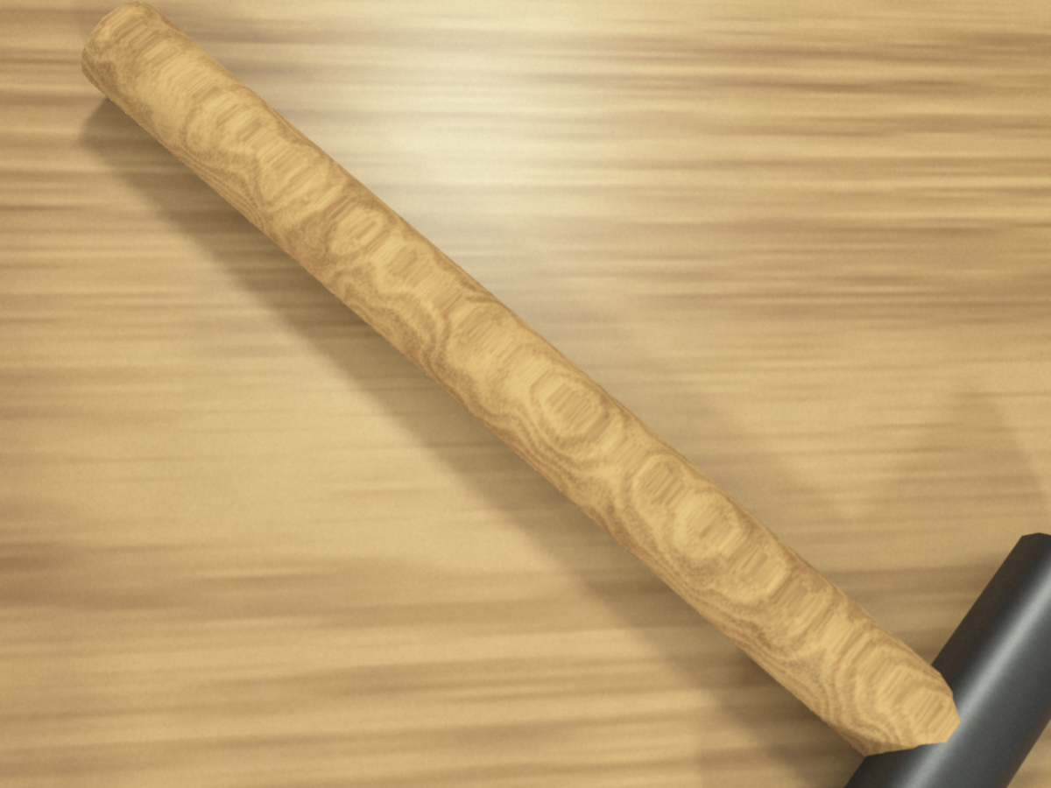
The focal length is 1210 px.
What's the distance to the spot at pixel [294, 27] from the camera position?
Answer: 331 mm.
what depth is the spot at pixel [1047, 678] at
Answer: Approximately 261 mm.
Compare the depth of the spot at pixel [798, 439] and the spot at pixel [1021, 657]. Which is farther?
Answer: My answer is the spot at pixel [798, 439].
